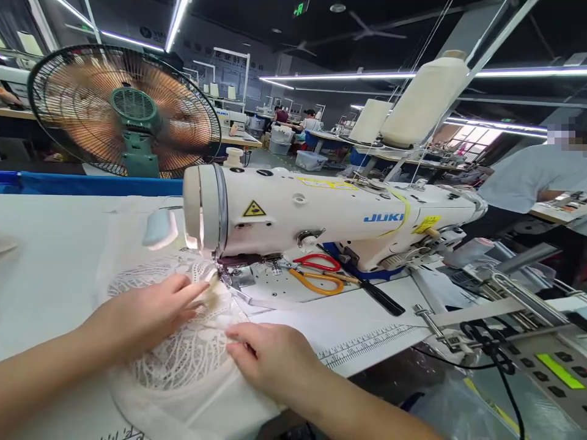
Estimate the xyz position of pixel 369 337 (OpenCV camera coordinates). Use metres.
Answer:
(0.114, 0.234, 0.294)

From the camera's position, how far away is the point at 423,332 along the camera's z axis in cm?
32.7

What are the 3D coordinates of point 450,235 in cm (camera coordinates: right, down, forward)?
(26.7, 3.5, 33.9)

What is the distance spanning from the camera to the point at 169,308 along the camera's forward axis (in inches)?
7.77

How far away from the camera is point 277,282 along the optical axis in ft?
1.136

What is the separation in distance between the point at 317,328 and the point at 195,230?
0.263m

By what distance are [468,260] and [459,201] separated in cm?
30.9

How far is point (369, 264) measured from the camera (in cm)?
37.0

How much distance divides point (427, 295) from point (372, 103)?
21.22 inches

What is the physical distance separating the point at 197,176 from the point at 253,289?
0.259m

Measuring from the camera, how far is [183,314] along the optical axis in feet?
0.766

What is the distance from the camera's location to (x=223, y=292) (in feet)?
0.966

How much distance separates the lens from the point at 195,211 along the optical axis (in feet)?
0.501

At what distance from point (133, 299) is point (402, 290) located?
445mm

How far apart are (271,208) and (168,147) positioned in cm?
89.0

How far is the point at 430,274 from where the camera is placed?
433 millimetres

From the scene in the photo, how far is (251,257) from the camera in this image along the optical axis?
22.5 centimetres

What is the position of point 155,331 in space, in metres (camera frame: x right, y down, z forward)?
(-0.136, 0.145, 0.185)
